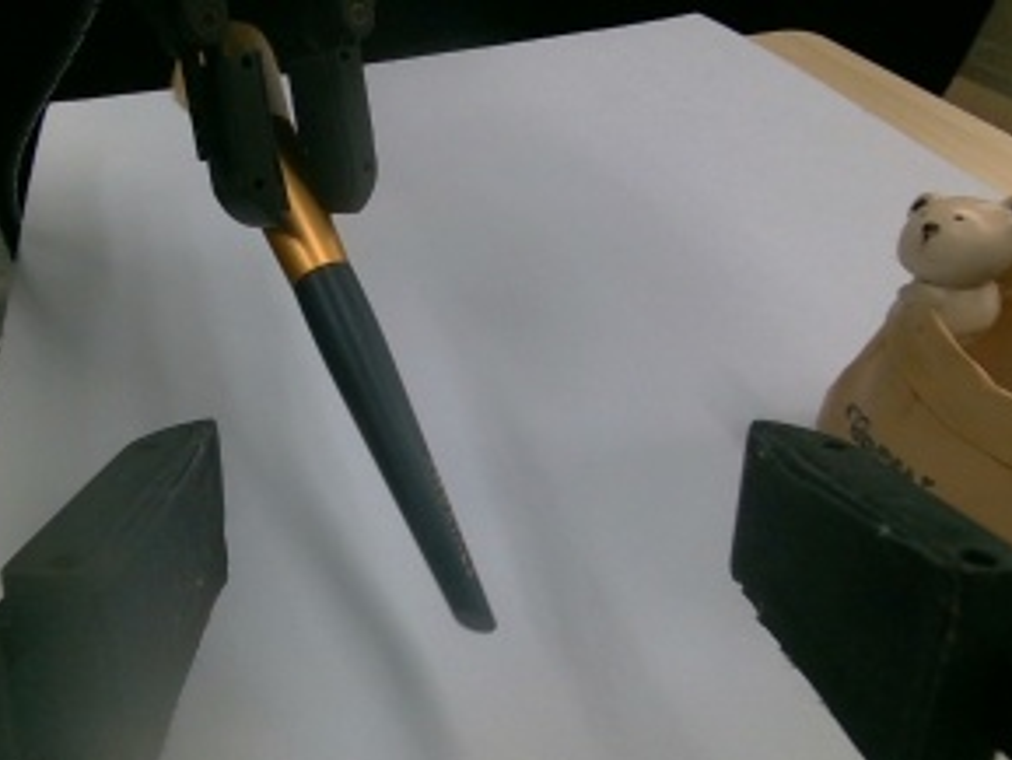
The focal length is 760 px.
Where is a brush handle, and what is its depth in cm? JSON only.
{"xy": [330, 295], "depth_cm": 18.4}
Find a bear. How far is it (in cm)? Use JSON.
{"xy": [961, 232], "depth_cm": 19.7}
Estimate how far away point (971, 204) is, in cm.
19.9
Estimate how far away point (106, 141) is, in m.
0.478
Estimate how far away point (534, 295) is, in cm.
34.5
